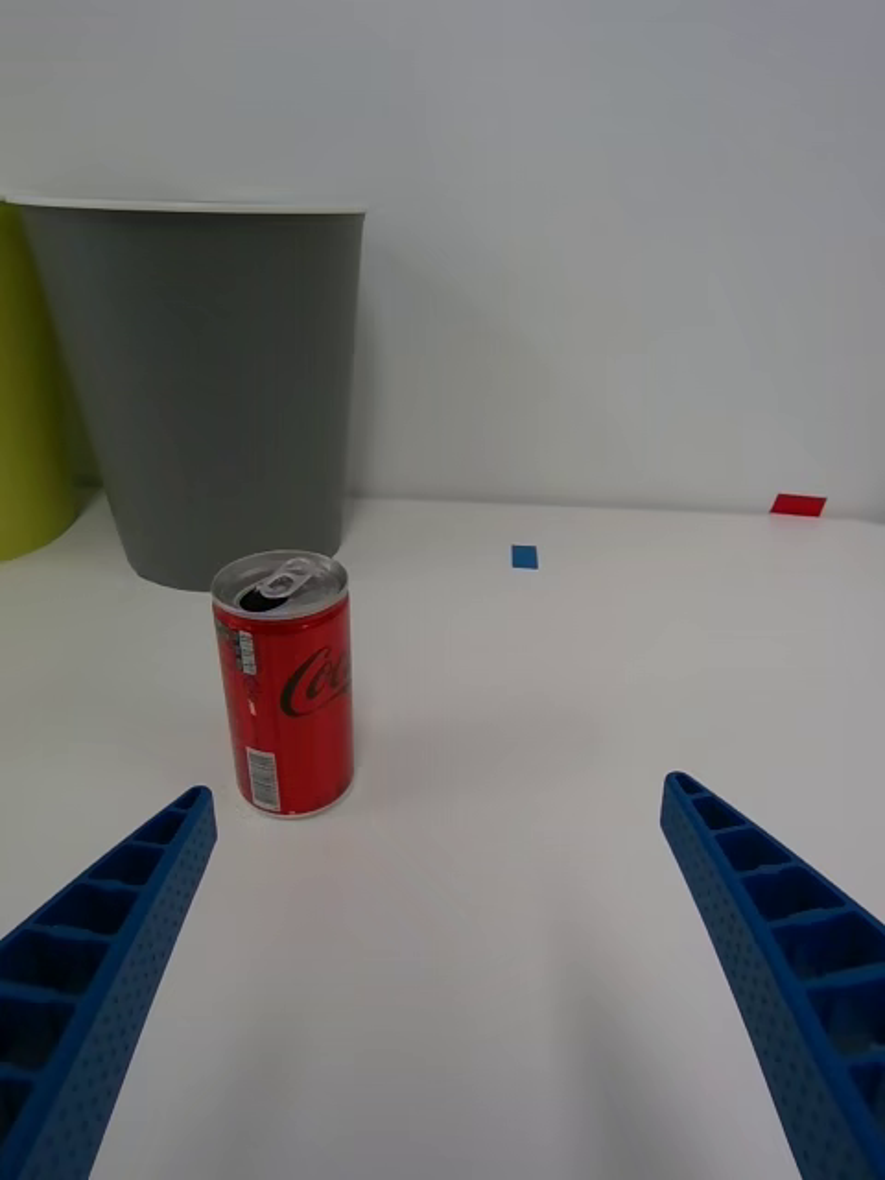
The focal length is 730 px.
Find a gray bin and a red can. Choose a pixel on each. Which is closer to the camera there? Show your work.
Gray bin: at (212, 388), depth: about 41.0 cm
Red can: at (284, 637), depth: about 26.3 cm
Depths: 26.3 < 41.0
Closer to the camera: red can
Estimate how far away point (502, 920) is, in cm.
27.2
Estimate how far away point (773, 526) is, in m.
0.620
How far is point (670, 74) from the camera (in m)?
0.481
